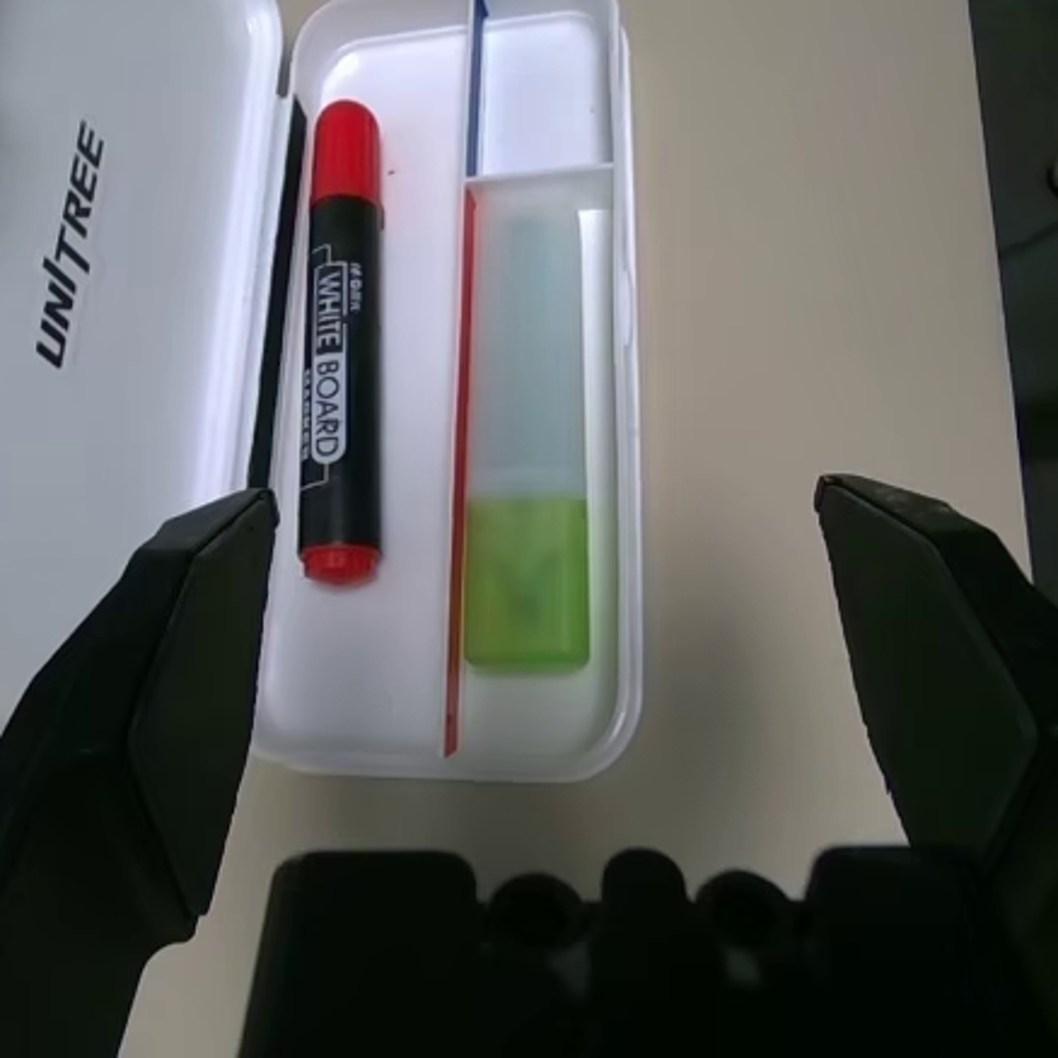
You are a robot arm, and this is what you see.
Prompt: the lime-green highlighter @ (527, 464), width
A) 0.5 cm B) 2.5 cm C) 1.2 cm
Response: B)

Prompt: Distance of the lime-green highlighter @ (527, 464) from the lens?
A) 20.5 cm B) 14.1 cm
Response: A)

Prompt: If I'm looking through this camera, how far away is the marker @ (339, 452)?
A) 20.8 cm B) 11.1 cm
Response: A)

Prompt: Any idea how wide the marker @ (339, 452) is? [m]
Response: 0.016 m

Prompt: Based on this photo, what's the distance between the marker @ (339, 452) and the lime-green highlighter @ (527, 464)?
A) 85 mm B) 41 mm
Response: B)

